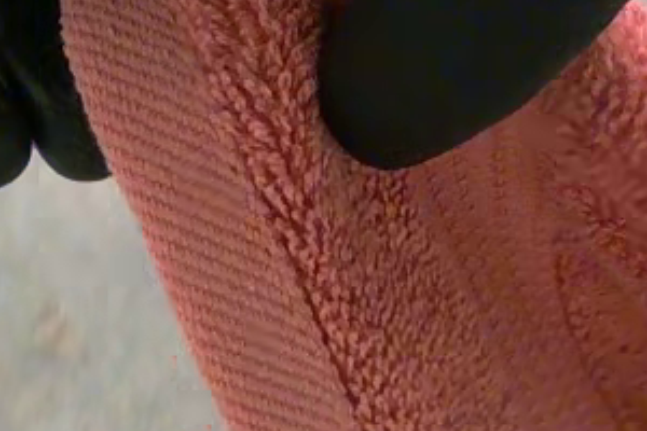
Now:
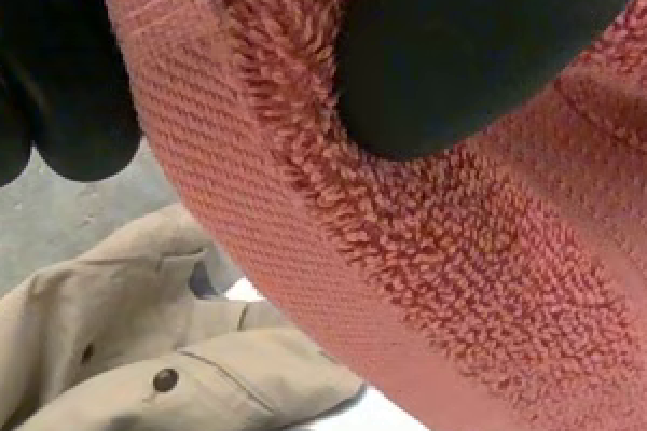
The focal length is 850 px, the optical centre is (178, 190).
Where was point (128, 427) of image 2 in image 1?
out of view
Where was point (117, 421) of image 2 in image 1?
out of view
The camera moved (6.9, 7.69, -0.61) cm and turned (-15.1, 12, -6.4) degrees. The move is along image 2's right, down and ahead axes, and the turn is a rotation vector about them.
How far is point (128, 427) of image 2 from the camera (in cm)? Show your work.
Match in image 1: out of view, so can't triangulate
Depth ≈ 49.4 cm
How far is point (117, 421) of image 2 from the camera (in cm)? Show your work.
Match in image 1: out of view, so can't triangulate
Depth ≈ 49.3 cm
